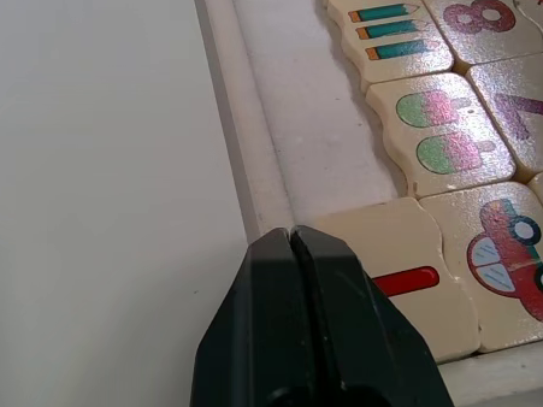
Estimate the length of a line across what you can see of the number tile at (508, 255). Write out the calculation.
Physical size: about 3.5 cm
Edges: (480, 187), (542, 337)
Size in pixels = sqrt((542 - 480)^2 + (337 - 187)^2) = 162 px
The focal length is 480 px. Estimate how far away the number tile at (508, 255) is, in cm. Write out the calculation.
Distance from the camera = focal length * physical size / size in pixels = 480 * 3.5 / 162 = 10.4 cm
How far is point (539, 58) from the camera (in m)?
0.132
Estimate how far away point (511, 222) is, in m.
0.108
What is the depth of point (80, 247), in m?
0.109
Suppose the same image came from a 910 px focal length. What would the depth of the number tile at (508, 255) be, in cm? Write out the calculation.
Distance from the camera = focal length * physical size / size in pixels = 910 * 3.5 / 162 = 19.7 cm
